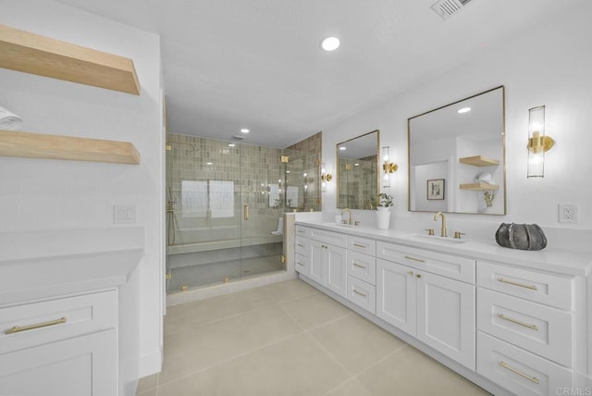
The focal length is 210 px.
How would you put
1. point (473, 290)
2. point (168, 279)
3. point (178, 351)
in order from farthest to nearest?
1. point (168, 279)
2. point (178, 351)
3. point (473, 290)

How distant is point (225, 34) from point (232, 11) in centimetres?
23

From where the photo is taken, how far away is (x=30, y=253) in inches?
48.5

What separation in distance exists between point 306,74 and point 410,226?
76.0 inches

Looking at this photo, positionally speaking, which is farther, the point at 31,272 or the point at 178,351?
the point at 178,351

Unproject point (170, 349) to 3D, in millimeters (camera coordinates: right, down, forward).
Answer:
(-1023, 1235, 1748)

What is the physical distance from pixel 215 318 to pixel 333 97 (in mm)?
2806

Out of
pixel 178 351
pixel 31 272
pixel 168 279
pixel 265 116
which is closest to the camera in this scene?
pixel 31 272

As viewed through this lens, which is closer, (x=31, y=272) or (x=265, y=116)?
(x=31, y=272)

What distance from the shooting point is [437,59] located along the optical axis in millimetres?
1864

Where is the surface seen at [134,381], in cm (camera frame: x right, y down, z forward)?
(-95, 109, 127)

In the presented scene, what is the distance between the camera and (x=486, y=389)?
137 cm

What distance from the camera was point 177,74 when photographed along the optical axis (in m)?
2.10

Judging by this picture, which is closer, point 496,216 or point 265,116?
point 496,216

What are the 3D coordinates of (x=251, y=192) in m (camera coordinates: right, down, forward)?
(-0.72, -0.08, 3.46)

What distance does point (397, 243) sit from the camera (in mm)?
1866

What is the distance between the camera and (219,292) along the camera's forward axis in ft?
9.16

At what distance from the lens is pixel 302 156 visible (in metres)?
4.30

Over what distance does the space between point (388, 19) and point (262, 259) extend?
322cm

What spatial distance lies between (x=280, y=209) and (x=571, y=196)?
3.18 m

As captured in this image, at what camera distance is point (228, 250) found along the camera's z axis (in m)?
3.26

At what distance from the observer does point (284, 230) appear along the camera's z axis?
3.47 metres

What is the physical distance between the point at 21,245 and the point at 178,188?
175cm
